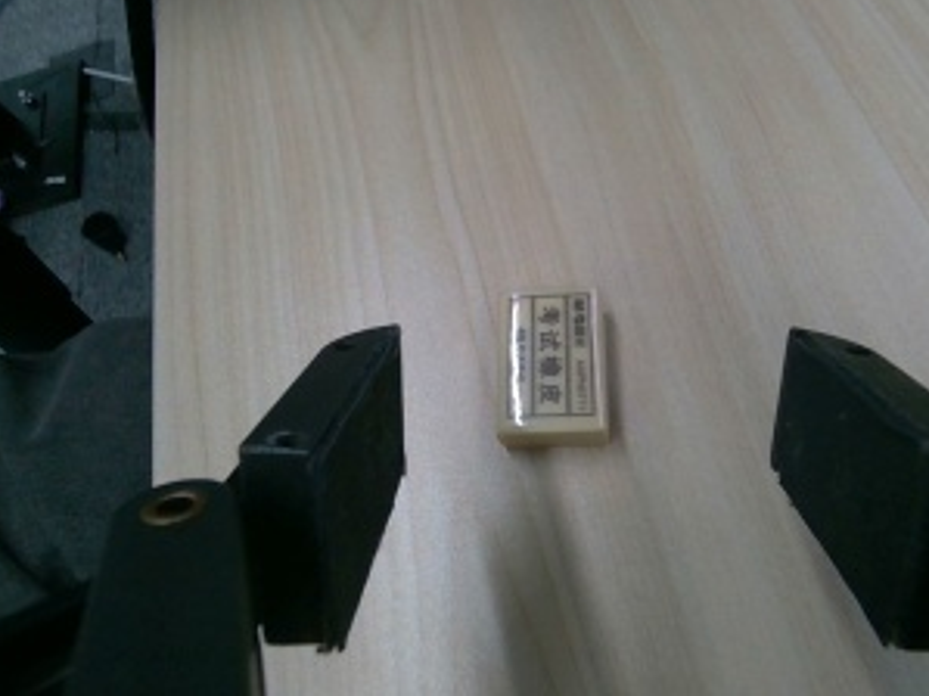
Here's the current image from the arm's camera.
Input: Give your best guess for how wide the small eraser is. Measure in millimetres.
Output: 20
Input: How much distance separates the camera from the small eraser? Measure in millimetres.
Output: 138
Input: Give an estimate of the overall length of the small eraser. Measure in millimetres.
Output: 33
